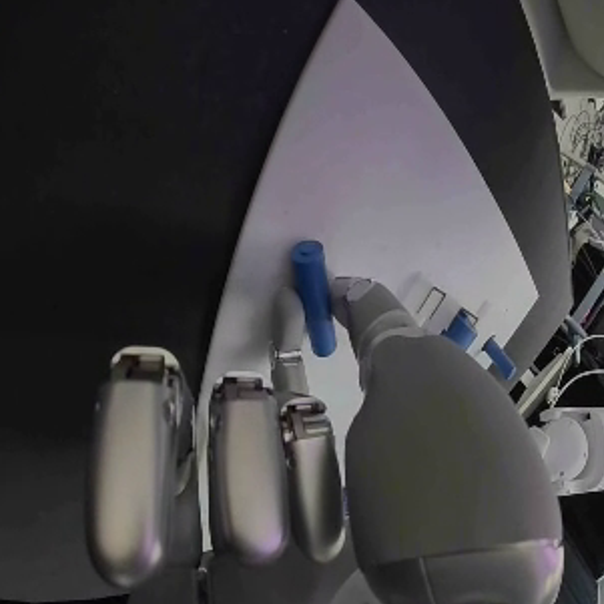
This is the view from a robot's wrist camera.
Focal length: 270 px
From the viewpoint of this photo, pixel <211, 151> is 93 mm away.
Of pixel <308, 229> and pixel <528, 187>, the more distant from the viewpoint is pixel <528, 187>.
From the small blue peg at pixel <312, 293> to pixel <297, 310> it is 9 mm.
The camera sees the small blue peg at pixel <312, 293> at a depth of 122 mm.
By my estimate, pixel <153, 235> is 98 mm from the camera.
The camera is separated from pixel <297, 310> by 125 mm.
The distance of pixel <223, 312> from pixel <508, 326> is about 338 mm.
